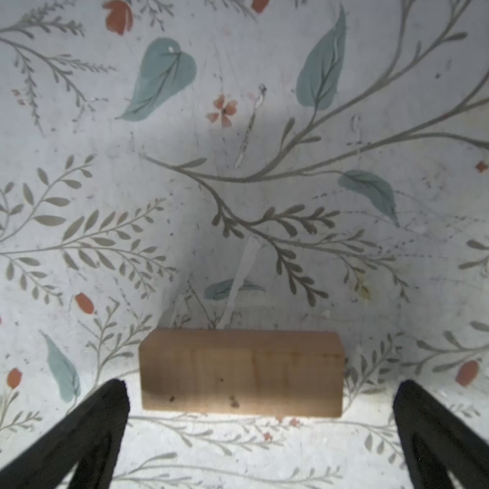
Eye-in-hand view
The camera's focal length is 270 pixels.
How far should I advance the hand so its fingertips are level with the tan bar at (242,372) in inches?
0.3 inches.

